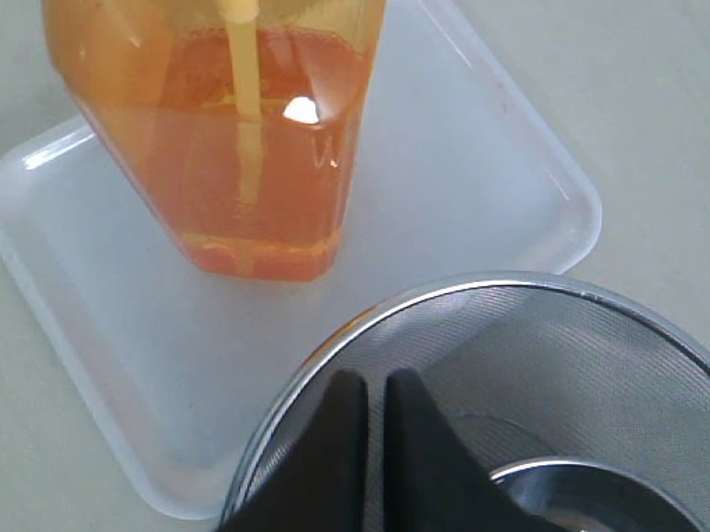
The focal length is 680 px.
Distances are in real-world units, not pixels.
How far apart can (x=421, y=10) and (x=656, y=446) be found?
260 millimetres

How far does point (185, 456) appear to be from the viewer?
1.039 feet

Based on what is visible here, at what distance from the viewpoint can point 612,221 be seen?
359mm

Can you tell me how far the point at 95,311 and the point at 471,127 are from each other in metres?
0.213

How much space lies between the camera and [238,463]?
0.316 m

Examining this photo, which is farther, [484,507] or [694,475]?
[694,475]

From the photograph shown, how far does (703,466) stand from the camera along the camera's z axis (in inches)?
10.62

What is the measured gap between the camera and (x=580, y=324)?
0.928 ft

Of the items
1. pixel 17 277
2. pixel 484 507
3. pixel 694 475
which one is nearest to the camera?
pixel 484 507

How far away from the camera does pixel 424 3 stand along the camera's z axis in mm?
389

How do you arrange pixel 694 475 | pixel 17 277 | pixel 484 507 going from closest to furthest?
pixel 484 507 < pixel 694 475 < pixel 17 277

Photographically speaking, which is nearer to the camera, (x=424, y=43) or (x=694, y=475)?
(x=694, y=475)

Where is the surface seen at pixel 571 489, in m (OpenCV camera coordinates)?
(0.089, 0.091, 0.282)

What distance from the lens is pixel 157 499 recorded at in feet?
1.018

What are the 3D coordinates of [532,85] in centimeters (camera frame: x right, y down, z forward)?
(10.0, -10.2, 37.8)

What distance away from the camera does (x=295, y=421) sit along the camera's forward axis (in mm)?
279

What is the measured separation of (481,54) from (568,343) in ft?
0.577

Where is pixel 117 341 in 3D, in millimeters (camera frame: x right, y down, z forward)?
(-110, 35, 328)

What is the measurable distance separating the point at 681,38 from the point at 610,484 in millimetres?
265

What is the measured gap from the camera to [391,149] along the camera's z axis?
0.364 metres

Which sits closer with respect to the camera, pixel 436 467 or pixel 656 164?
pixel 436 467

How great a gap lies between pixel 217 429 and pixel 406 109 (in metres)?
0.192

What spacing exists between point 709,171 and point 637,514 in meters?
0.200
